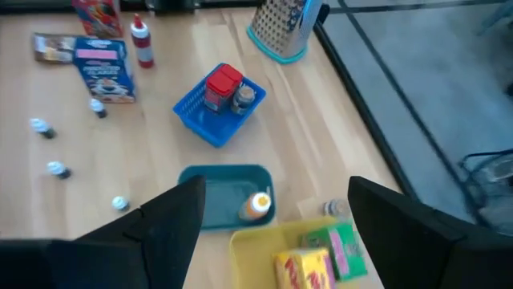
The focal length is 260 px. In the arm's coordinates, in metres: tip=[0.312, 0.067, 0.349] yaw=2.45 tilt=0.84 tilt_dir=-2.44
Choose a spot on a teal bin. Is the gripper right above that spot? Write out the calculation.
Teal bin: pixel (236, 181)
Spot straight below the gripper: (219, 252)
Gap right in the image ≈ 0.023 m
Gap up in the image ≈ 0.124 m
Image right, in the arm's axes = (cos(yaw), sin(yaw)) = (cos(2.45), sin(2.45)) = (-0.770, 0.638)
Image up, in the arm's axes = (-sin(yaw), cos(yaw)) = (-0.638, -0.770)
Move = gap right × image right + gap up × image up = 0.023 × (-0.770, 0.638) + 0.124 × (-0.638, -0.770) = (-0.097, -0.081) m
Goal = tip + move = (0.312, 0.067) + (-0.097, -0.081) = (0.215, -0.014) m
Length of the move = √((-0.097)² + (-0.081)²) = 0.126 m
Lined up (within 0.02 m)? 0.126 ≥ 0.02, so no
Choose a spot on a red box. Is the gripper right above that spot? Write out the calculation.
Red box: pixel (225, 79)
Spot straight below the gripper: (219, 252)
Gap right in the image ≈ -0.012 m, ignoring height (the point only appears right of the landing spot because of the viewpoint)
Gap up in the image ≈ 0.291 m
Image right, in the arm's axes = (cos(yaw), sin(yaw)) = (cos(2.45), sin(2.45)) = (-0.770, 0.638)
Image up, in the arm's axes = (-sin(yaw), cos(yaw)) = (-0.638, -0.770)
Move = gap right × image right + gap up × image up = -0.012 × (-0.770, 0.638) + 0.291 × (-0.638, -0.770) = (-0.176, -0.232) m
Goal = tip + move = (0.312, 0.067) + (-0.176, -0.232) = (0.136, -0.165) m
Length of the move = √((-0.176)² + (-0.232)²) = 0.291 m
Lined up (within 0.02 m)? 0.291 ≥ 0.02, so no
